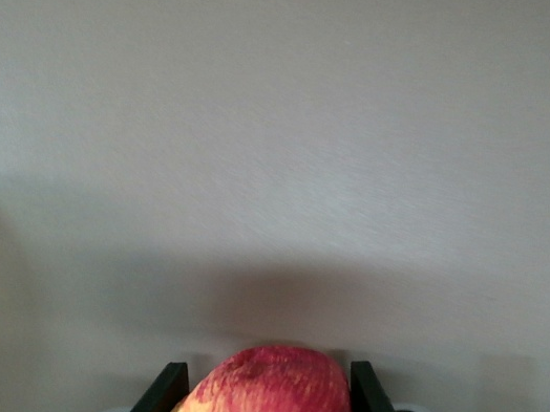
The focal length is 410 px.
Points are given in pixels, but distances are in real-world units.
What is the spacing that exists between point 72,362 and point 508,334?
0.187 meters

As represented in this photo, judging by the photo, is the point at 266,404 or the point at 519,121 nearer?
the point at 266,404

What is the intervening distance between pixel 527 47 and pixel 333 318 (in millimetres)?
144

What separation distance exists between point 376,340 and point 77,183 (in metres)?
0.147

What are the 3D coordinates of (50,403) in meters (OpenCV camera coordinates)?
(-0.097, 0.086, 0.176)

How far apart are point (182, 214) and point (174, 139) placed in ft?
0.108

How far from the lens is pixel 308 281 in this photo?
0.564ft

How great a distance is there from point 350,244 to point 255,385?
0.075 m

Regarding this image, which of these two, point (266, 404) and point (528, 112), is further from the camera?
point (528, 112)

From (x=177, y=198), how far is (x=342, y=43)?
0.099 m

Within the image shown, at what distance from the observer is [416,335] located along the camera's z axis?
6.55 inches

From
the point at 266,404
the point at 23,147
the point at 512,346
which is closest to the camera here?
the point at 266,404

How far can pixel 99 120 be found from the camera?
18.5cm

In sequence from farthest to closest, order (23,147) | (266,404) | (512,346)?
1. (23,147)
2. (512,346)
3. (266,404)

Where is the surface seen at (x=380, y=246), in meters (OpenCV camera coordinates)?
(0.045, 0.017, 0.171)

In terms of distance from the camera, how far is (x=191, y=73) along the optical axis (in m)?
0.184

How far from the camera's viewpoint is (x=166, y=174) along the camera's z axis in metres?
0.181

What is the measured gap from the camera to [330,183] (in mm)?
175

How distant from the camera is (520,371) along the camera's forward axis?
0.530 feet

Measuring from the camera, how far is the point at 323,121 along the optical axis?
177mm

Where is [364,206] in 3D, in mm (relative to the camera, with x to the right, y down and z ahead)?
(39, 0, 173)

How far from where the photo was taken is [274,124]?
0.179 m

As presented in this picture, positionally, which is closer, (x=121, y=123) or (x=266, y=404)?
(x=266, y=404)
